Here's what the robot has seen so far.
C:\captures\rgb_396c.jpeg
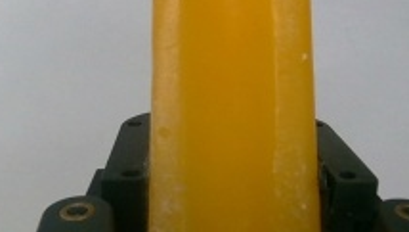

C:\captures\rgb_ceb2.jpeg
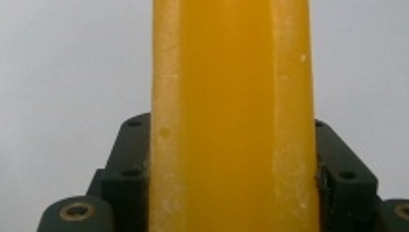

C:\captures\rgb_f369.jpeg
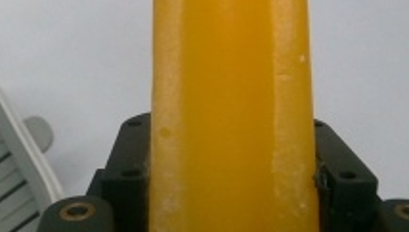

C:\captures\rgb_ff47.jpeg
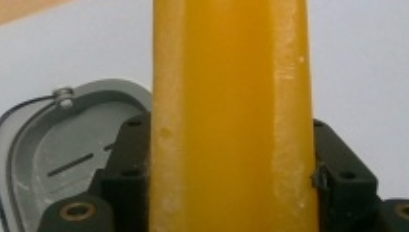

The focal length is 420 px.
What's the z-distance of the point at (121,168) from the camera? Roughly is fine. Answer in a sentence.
Measured from the camera, the point at (121,168) is 9 centimetres away.
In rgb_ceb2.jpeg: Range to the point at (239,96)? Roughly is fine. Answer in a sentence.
The distance from the camera to the point at (239,96) is 9 centimetres.
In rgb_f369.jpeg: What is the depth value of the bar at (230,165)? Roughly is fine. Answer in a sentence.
From the lens, the bar at (230,165) is about 8 centimetres away.
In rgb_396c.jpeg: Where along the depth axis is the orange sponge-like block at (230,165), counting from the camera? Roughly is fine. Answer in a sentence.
The camera's distance to the orange sponge-like block at (230,165) comes out to 8 centimetres.
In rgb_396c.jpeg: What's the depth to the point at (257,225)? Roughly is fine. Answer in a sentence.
The z-distance from the camera to the point at (257,225) is 8 centimetres.
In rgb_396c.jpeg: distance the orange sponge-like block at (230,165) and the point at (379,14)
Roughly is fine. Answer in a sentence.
Between the orange sponge-like block at (230,165) and the point at (379,14), the distance is 21 centimetres.
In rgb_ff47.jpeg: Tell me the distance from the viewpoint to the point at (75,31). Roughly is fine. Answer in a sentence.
The photo places the point at (75,31) at a depth of 26 centimetres.
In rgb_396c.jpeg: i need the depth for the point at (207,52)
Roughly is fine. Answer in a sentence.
Measured from the camera, the point at (207,52) is 9 centimetres away.
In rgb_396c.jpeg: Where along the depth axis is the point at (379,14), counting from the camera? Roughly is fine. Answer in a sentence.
Along the camera's viewing axis, the point at (379,14) is 25 centimetres out.
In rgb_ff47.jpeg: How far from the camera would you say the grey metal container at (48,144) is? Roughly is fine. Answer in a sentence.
Looking through the camera, the grey metal container at (48,144) is about 20 centimetres away.
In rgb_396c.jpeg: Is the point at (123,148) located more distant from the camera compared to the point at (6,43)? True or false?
False
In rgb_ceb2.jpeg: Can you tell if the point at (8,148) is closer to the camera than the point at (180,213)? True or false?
False
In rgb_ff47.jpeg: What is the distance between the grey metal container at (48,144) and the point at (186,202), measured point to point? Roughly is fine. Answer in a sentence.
The actual distance between the grey metal container at (48,144) and the point at (186,202) is close to 14 centimetres.
